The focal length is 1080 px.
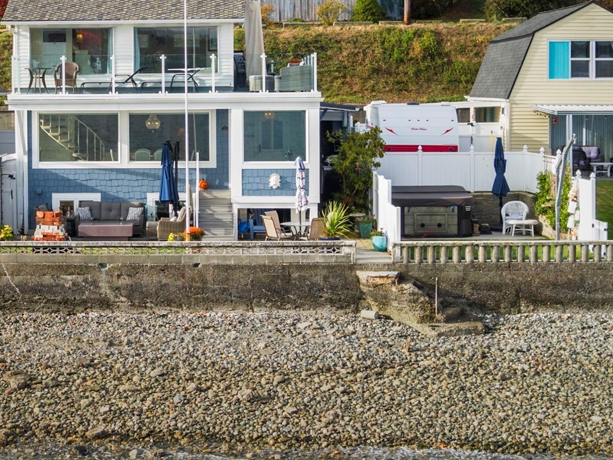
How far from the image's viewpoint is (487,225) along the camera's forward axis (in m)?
25.1

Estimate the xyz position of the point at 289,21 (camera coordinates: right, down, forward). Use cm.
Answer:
(-77, -921, 4768)

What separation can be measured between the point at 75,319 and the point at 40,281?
1.06 metres

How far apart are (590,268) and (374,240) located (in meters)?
4.21

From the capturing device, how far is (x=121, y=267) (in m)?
20.8

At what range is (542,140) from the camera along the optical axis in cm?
3201

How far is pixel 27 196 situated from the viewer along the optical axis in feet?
80.8

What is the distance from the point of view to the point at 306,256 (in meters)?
21.0

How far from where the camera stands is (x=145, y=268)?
68.1 ft

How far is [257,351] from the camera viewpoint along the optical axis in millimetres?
18749

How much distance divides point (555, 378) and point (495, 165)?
868cm

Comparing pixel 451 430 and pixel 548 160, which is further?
pixel 548 160

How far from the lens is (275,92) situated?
24.5 meters

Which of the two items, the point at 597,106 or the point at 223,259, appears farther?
the point at 597,106

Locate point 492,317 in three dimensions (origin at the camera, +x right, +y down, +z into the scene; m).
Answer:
(3.53, 1.66, 20.96)

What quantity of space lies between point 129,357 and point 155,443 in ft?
10.4

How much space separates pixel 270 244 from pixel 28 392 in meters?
6.04

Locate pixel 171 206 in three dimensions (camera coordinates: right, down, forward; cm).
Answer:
(-299, -52, 2386)

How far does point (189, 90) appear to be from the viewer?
993 inches

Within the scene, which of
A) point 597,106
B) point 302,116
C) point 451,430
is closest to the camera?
point 451,430

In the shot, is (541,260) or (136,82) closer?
(541,260)

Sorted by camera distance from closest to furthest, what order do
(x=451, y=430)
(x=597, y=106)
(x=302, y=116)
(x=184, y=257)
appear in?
(x=451, y=430), (x=184, y=257), (x=302, y=116), (x=597, y=106)

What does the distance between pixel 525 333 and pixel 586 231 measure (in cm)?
361
